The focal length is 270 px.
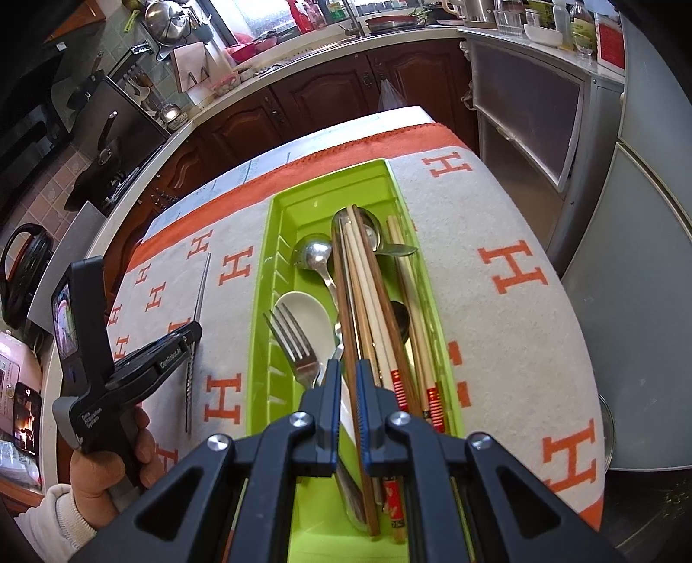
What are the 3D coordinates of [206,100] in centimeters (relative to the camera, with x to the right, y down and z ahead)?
(-67.8, -95.3, 87.2)

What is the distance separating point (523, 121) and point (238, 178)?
2.383 feet

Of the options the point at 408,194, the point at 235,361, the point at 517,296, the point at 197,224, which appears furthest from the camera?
the point at 197,224

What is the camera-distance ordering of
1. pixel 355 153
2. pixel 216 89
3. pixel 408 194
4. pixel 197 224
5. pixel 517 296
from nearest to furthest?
1. pixel 517 296
2. pixel 408 194
3. pixel 355 153
4. pixel 197 224
5. pixel 216 89

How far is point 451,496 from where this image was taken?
0.046 metres

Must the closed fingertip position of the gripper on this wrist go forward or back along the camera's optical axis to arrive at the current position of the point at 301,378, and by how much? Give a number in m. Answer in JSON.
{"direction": "forward", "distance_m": 0.045}

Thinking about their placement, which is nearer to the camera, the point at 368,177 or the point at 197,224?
the point at 368,177

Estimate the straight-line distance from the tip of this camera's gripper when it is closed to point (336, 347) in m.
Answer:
0.052

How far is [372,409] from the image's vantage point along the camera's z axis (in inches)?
3.34

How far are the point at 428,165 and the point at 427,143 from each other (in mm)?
53

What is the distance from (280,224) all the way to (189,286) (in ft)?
0.539

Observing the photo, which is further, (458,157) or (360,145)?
(360,145)

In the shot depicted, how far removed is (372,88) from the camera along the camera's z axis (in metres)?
0.734

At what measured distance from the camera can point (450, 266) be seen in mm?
195

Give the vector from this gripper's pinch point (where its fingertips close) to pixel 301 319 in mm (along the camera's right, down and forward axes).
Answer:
(-33, -22, 52)

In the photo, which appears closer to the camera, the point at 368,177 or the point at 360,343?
the point at 360,343

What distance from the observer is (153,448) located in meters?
0.138

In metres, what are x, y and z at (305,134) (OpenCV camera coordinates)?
(-0.164, -0.644, 0.889)

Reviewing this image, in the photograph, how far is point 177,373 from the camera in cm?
23.7

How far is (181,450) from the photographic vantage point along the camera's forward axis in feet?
0.621

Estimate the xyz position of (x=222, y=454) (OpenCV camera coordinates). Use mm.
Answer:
(-35, 44, 60)

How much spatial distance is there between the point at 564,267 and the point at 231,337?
0.829m

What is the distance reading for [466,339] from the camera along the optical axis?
165 mm

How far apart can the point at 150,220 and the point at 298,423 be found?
814mm

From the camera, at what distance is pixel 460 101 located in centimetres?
75.1

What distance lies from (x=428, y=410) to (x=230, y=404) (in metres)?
0.160

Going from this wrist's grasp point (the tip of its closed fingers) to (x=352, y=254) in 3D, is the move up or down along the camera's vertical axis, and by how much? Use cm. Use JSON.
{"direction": "up", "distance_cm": 7.1}
